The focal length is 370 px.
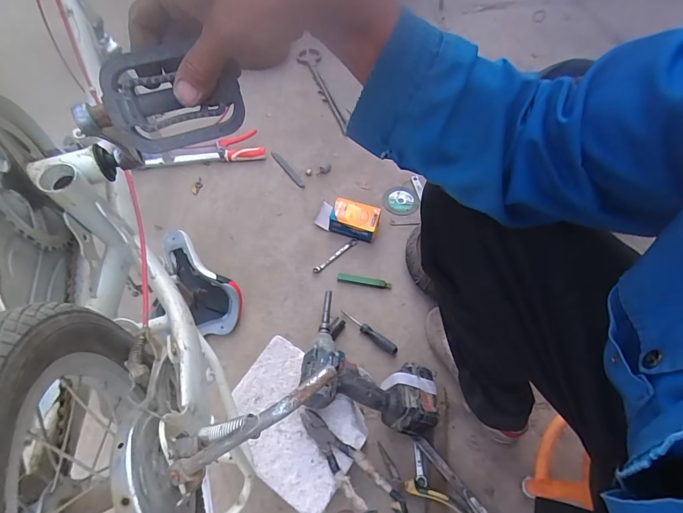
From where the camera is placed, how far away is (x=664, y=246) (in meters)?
0.25

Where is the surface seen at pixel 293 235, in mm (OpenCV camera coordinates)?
(-121, -54, 922)

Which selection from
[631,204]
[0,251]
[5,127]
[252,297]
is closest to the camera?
[631,204]

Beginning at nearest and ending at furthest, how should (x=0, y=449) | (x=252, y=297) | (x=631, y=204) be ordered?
(x=0, y=449) < (x=631, y=204) < (x=252, y=297)

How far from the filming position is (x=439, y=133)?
0.31 meters

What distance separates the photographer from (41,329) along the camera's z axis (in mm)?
241

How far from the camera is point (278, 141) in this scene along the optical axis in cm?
109.0

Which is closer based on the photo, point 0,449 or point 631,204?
point 0,449

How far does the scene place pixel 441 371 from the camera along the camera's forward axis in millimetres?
735

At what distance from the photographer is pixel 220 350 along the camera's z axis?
776mm

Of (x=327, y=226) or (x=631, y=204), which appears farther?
(x=327, y=226)

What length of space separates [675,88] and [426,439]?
605 millimetres

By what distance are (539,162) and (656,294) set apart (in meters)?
0.13

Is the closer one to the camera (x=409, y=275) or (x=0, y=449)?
(x=0, y=449)

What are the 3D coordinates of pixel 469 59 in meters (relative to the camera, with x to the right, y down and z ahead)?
(0.100, -0.153, 0.284)

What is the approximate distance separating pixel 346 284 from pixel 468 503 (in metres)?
0.46

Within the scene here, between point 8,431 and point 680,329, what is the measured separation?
39.3 centimetres

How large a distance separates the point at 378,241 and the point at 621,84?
644 mm

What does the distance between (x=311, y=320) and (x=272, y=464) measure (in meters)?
0.30

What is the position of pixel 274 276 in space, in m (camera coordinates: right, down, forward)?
(-0.157, 0.048, 0.864)

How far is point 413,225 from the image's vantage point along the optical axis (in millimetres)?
919

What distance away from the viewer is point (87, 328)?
29.4 centimetres

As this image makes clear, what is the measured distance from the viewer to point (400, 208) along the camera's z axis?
0.95 m
